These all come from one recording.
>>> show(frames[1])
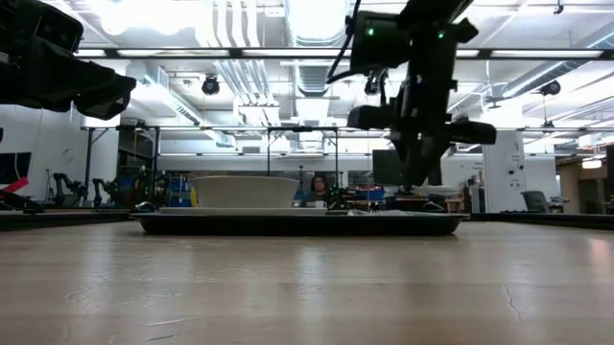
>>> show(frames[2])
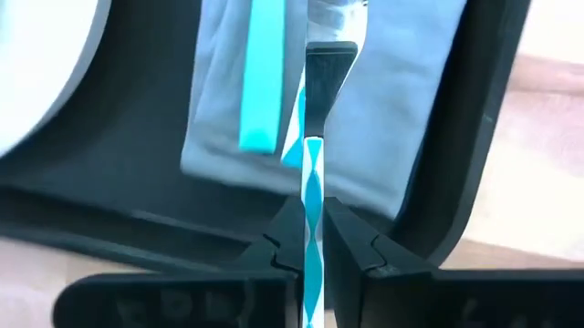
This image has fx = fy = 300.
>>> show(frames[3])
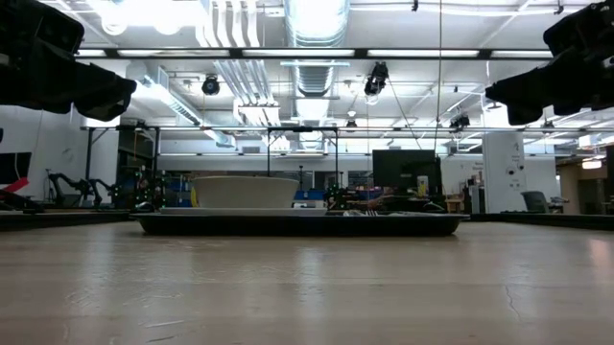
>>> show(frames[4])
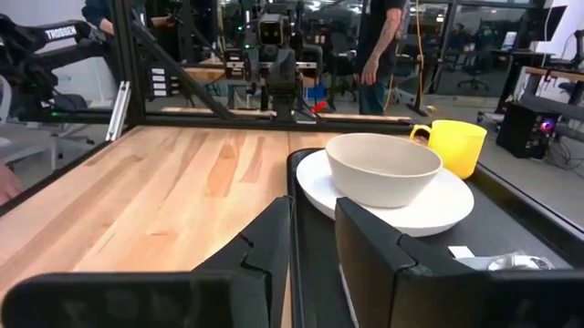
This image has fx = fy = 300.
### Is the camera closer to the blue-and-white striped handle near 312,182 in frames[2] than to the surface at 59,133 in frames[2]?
yes

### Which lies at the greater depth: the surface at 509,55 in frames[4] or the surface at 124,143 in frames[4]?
the surface at 509,55 in frames[4]

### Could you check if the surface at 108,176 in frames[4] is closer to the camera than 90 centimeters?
yes

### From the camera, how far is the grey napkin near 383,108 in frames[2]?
about 14.8 centimeters

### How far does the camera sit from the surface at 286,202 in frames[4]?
about 10.1 centimeters

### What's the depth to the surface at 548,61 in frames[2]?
about 15.0 centimeters

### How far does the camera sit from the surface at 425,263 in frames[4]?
about 6.1 centimeters

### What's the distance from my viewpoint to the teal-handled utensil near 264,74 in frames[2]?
about 14.6 centimeters

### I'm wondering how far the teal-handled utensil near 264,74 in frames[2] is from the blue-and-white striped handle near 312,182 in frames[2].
about 7.0 centimeters

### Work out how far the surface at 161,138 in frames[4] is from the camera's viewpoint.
about 64.9 centimeters

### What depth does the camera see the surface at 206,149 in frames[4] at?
about 60.8 centimeters

